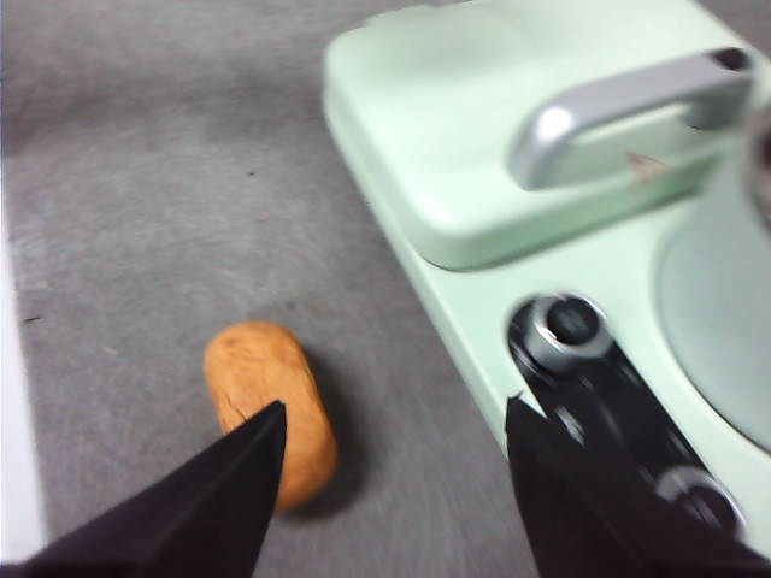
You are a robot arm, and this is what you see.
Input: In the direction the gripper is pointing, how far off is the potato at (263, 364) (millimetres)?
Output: Still 121 millimetres.
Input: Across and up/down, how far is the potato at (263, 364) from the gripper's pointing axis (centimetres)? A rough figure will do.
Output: Go 6 centimetres to the left and 5 centimetres down.
